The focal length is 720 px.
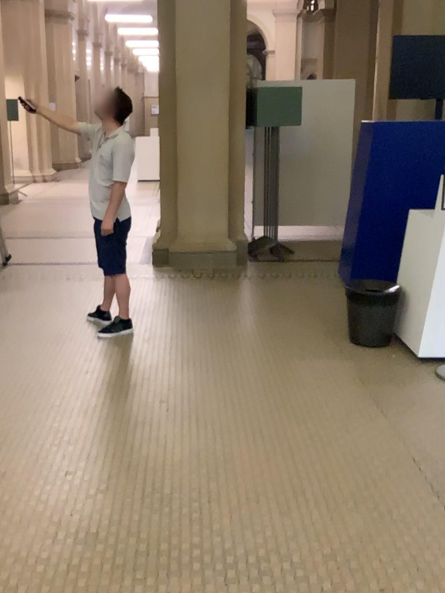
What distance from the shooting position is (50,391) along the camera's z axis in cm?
406

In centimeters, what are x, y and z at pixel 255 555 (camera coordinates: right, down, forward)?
(12, 92, 260)

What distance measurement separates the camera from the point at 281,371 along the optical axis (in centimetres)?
441

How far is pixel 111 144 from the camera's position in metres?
4.75

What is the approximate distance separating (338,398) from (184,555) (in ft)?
5.43

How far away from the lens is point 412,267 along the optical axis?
486 cm

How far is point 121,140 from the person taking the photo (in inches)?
187

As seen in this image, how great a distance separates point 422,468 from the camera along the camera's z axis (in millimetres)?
3240

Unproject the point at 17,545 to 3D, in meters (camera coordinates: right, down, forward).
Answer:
(-0.75, 0.91, 2.63)

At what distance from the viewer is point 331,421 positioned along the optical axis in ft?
12.2

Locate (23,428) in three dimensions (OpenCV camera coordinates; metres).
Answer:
(-1.00, 0.66, 3.58)

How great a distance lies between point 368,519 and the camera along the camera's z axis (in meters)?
2.84

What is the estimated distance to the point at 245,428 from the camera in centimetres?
363
